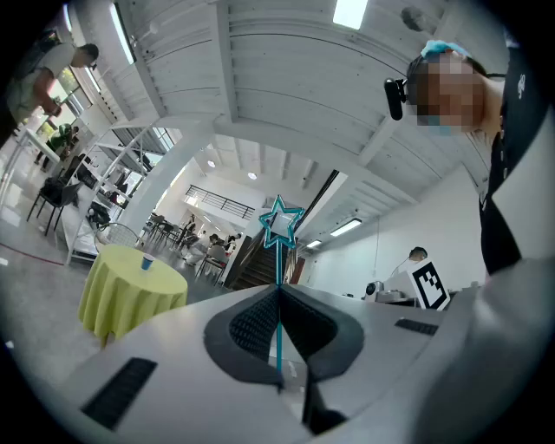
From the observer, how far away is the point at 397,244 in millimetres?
1768

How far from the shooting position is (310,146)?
1595 mm

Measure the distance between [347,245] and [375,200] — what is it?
5.394 ft

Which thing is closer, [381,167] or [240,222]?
[381,167]

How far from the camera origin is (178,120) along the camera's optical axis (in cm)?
173.0

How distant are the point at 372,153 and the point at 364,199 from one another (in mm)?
1203

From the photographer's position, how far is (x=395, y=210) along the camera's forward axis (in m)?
2.066

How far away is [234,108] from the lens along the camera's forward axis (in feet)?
4.982

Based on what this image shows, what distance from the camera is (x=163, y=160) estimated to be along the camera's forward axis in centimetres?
128.6

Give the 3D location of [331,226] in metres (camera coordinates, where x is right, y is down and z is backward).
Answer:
(1.613, 0.150, -3.760)

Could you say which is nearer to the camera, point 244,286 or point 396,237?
point 396,237

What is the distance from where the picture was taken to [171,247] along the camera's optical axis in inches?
140.52

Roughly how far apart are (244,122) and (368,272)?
11.262ft

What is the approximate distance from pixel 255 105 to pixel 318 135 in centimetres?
98.9

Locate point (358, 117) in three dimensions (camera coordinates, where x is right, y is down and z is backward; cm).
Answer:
(95.5, -123.6, -116.4)

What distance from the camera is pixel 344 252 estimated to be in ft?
11.231

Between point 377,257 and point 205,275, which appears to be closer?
point 377,257

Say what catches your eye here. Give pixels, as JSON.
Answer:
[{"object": "thin teal star stick", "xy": [280, 222]}]
